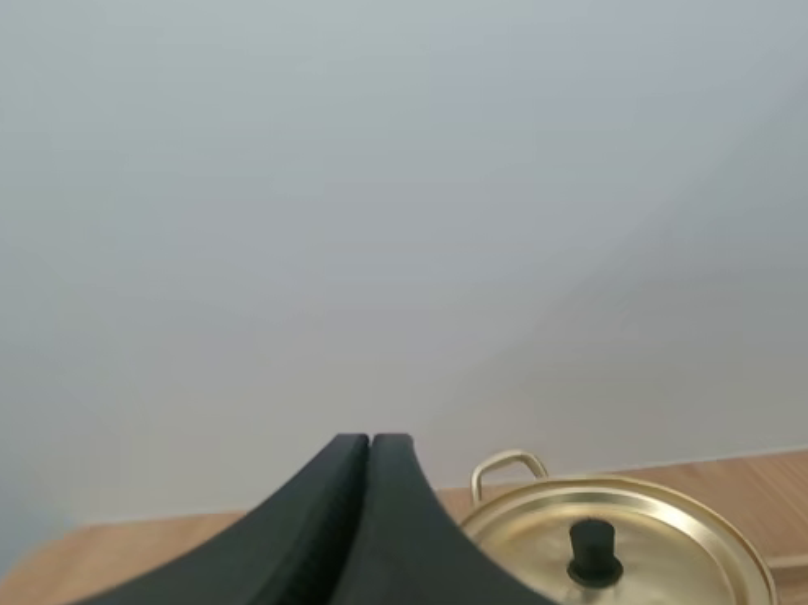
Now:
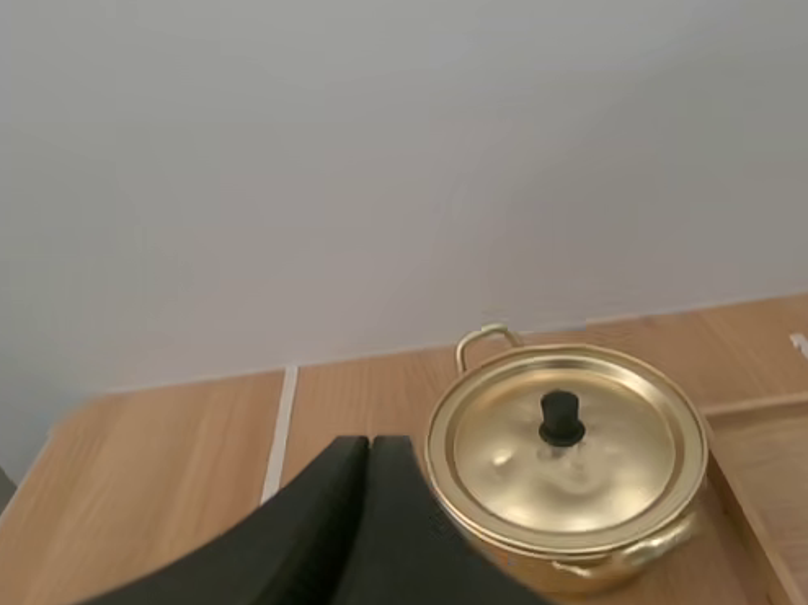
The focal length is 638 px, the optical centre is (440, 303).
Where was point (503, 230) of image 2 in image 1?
[528, 357]
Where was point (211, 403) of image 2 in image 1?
[197, 537]
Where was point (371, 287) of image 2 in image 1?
[384, 414]
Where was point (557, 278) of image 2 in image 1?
[586, 413]
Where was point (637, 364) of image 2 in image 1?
[681, 499]
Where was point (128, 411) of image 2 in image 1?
[105, 542]
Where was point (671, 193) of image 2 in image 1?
[707, 323]
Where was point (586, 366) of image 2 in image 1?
[622, 500]
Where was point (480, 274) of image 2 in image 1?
[503, 405]
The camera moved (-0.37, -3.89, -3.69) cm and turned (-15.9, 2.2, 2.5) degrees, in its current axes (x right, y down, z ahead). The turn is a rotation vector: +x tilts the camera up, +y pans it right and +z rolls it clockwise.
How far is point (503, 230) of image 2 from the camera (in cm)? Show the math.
Same point in image 1: (528, 357)
Lens distortion: small
Corrected for the turn = (528, 357) rotated by (15.9, -2.2, -2.5) degrees = (503, 175)
Shift in y = 175 - 230 = -55 px
Pixels from centre = 175 - 303 = -128 px
Depth = (focal length * move down - pixels from centre * move ahead) / shift = (638 * (-3.89) - (-128) * (-3.69)) / (-55) = (-2481.82 - 472.32) / (-55) = -2954.14 / (-55) = 53.7 cm
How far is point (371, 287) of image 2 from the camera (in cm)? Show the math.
Same point in image 1: (384, 414)
Lens distortion: small
Corrected for the turn = (384, 414) rotated by (15.9, -2.2, -2.5) degrees = (361, 239)
Shift in y = 239 - 287 = -48 px
Pixels from centre = 239 - 303 = -64 px
Depth = (focal length * move down - pixels from centre * move ahead) / shift = (638 * (-3.89) - (-64) * (-3.69)) / (-48) = (-2481.82 - 236.16) / (-48) = -2717.98 / (-48) = 56.6 cm
